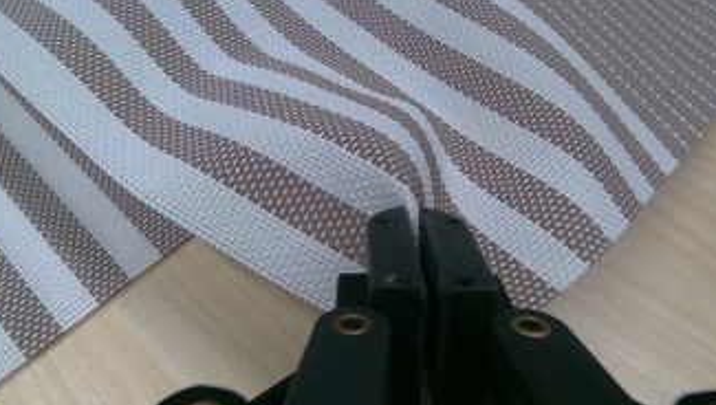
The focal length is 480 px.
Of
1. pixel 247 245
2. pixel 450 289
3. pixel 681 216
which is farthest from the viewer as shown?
pixel 681 216

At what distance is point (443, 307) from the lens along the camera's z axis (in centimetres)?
7.5

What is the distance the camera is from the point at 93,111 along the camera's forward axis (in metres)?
0.173

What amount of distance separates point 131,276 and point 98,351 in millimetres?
24

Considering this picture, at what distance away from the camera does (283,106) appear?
166 millimetres

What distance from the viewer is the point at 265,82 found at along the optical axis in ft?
0.583

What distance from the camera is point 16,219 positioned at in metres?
0.161

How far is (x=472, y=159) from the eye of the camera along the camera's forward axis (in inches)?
6.51

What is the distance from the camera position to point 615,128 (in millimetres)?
184

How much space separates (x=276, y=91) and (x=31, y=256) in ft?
0.319

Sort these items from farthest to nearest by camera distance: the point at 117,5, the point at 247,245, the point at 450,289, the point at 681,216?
the point at 117,5
the point at 681,216
the point at 247,245
the point at 450,289

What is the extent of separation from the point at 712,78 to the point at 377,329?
220 mm

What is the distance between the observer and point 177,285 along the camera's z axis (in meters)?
0.152

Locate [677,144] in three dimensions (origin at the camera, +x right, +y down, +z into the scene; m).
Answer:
(0.127, -0.023, 0.188)

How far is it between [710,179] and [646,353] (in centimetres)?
8.0

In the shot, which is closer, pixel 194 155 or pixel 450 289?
pixel 450 289

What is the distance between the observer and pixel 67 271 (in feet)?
0.499

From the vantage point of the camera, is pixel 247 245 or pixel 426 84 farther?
pixel 426 84

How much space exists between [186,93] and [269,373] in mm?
104

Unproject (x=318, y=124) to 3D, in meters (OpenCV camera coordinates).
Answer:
(-0.013, -0.025, 0.155)

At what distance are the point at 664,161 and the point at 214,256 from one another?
170 mm

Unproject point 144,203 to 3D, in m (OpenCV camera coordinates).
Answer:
(-0.074, 0.000, 0.166)
